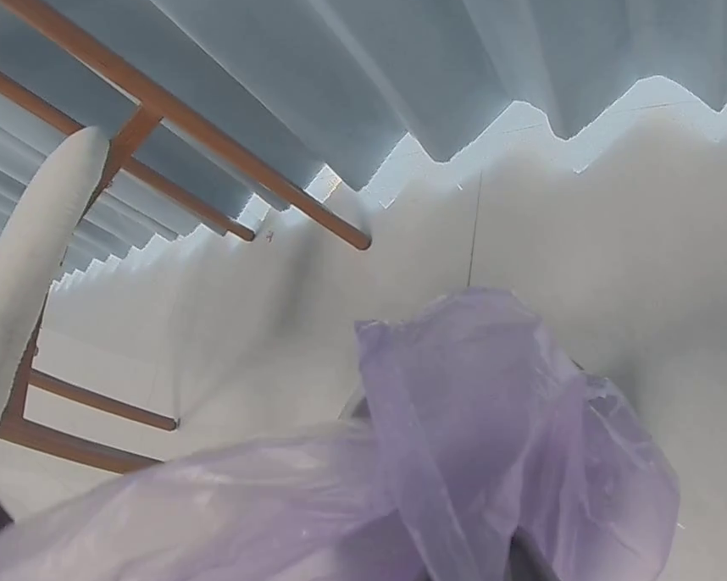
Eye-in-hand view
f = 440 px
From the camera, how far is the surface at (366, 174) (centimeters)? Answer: roughly 77.1 cm
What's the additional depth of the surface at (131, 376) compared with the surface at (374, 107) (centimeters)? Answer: roughly 42.6 cm
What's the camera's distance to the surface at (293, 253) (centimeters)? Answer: roughly 87.4 cm
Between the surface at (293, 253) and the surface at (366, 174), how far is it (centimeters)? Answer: roughly 21.6 cm
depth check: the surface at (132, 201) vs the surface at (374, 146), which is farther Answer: the surface at (132, 201)
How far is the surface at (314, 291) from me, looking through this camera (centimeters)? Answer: roughly 78.9 cm
